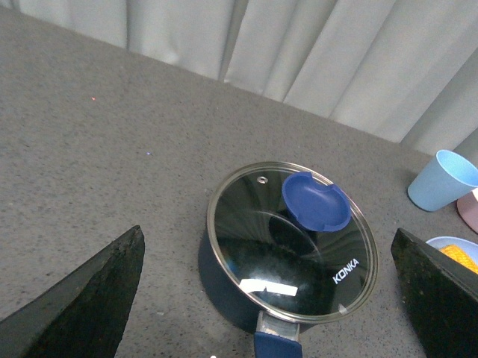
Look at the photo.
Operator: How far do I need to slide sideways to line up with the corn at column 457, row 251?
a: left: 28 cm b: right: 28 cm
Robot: b
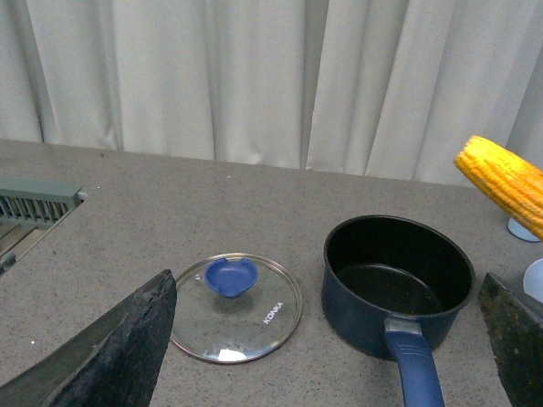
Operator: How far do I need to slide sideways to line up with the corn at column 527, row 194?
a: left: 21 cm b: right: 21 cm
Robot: b
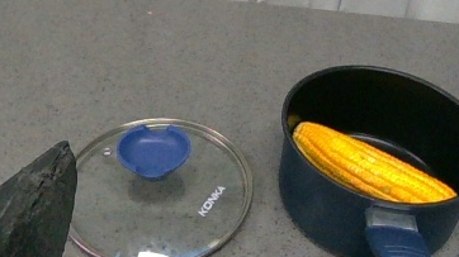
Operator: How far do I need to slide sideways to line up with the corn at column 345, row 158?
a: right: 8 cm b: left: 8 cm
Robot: a
